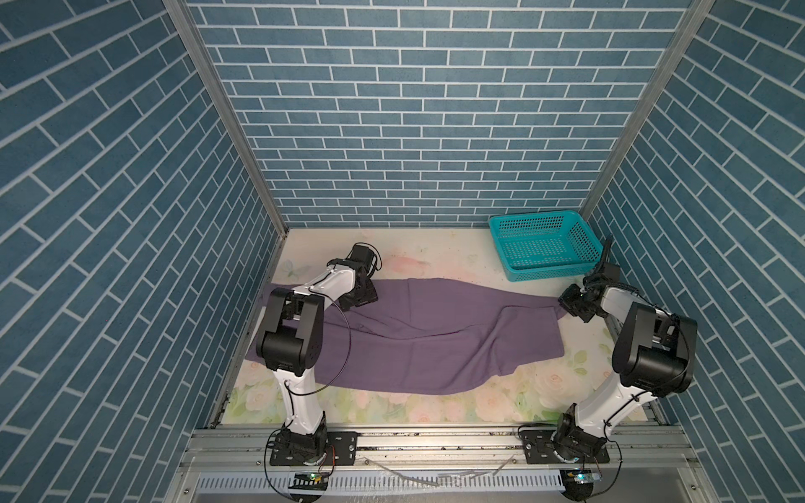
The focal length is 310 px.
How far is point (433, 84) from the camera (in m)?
0.848
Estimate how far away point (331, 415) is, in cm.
80.6
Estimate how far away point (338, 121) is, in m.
0.931
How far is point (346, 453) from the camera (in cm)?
74.1
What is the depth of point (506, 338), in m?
0.931
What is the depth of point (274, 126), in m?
0.944
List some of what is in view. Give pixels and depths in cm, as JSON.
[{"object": "teal plastic basket", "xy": [528, 245], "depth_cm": 118.8}, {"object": "aluminium front rail", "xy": [656, 448], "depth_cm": 77.1}]
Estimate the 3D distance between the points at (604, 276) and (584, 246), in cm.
35.3
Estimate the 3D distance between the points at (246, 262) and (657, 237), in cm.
124.1
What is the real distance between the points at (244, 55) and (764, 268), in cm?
125.6
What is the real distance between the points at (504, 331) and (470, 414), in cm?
25.8
